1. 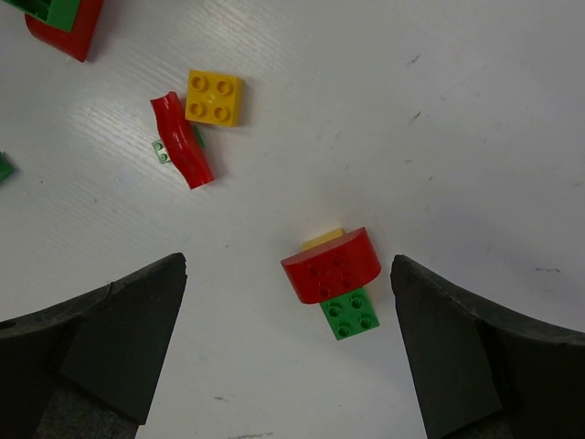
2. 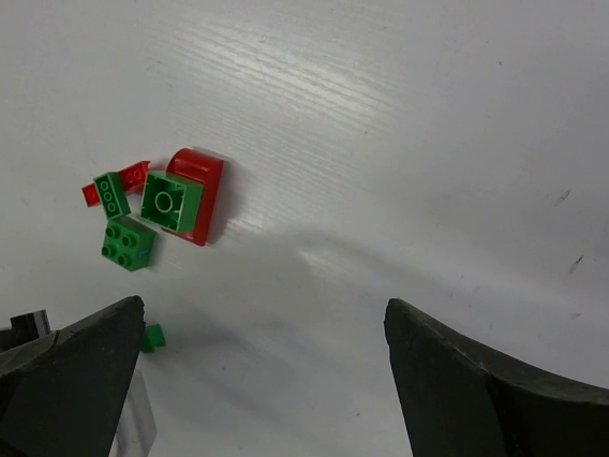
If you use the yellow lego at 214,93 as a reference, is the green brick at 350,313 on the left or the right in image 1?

right

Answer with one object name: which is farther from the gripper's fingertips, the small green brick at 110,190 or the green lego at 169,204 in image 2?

the small green brick

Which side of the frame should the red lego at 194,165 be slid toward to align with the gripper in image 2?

right

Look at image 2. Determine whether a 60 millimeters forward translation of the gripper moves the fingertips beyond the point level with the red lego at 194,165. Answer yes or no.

no

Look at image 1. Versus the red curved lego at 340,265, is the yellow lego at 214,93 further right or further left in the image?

left

